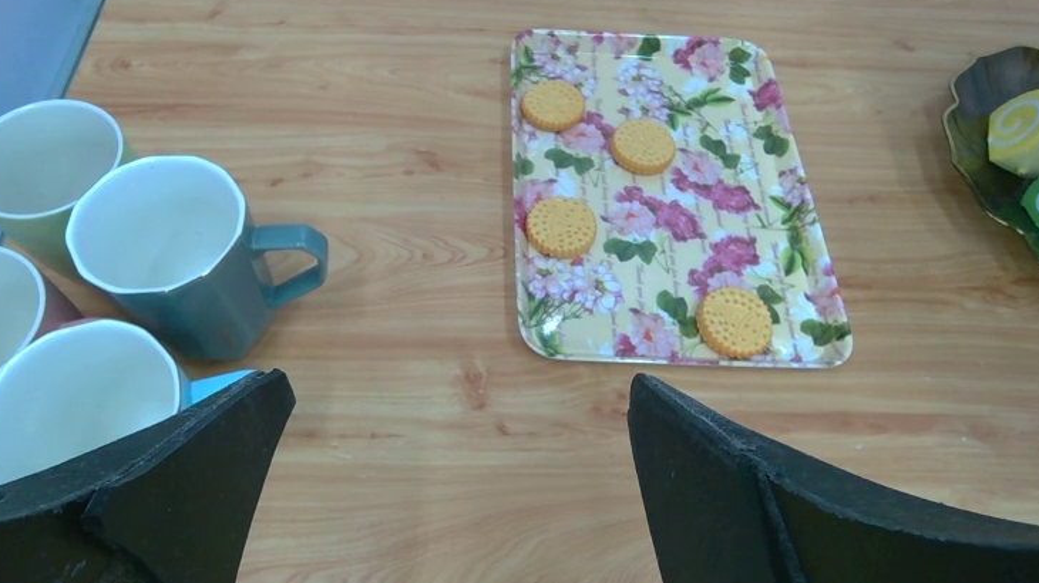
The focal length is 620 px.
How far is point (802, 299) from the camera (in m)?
0.413
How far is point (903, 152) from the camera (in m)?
0.481
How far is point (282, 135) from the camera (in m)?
0.466
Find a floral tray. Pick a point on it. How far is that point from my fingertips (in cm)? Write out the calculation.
Where the fingertips would meet: at (450, 387), depth ≈ 14.9 cm
Floral tray: at (708, 226), depth ≈ 43.5 cm
Ahead = object depth − fingertip depth = 43.5 − 14.9 = 28.6 cm
Right of the fingertips ≈ 18.0 cm
Down from the fingertips ≈ -8.0 cm
Total distance = √(ahead² + right² + down²) = √(28.6² + 18.0² + (-8.0)²) = 34.7 cm
